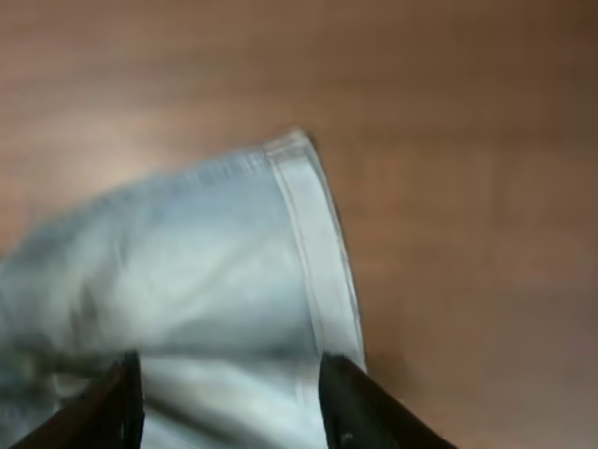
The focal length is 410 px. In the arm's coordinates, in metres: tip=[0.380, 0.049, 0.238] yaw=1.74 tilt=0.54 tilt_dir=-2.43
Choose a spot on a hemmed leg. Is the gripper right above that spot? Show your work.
Hemmed leg: at (168, 275)
Going straight down, the gripper lands at: (331, 274)
Error right in the image ≈ -0.150 m
Error up in the image ≈ -0.007 m
Image right, in the arm's axes = (cos(yaw), sin(yaw)) = (cos(1.74), sin(1.74)) = (-0.168, 0.986)
Image up, in the arm's axes = (-sin(yaw), cos(yaw)) = (-0.986, -0.168)
Move = error right · image right + error up · image up = -0.150 · (-0.168, 0.986) + (-0.007) · (-0.986, -0.168) = (0.032, -0.147) m
Target = tip + move = (0.380, 0.049) + (0.032, -0.147) = (0.412, -0.098) m
Length of the move = √(0.032² + (-0.147)²) = 0.150 m
Lined up (within 0.02 m)? 0.150 ≥ 0.02, so no
